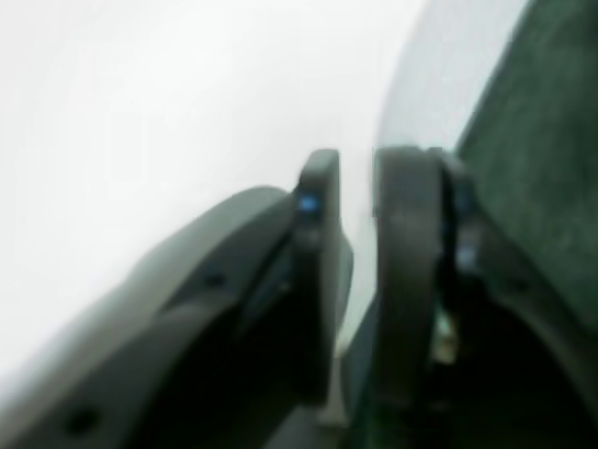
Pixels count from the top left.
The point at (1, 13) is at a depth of 0.120 m.
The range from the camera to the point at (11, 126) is 0.122 m.
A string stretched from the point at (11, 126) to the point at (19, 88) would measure 0.007 m.
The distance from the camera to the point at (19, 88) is 0.122 m.
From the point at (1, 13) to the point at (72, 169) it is 0.031 m.
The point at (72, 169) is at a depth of 0.125 m.
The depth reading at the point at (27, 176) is 0.123 m.
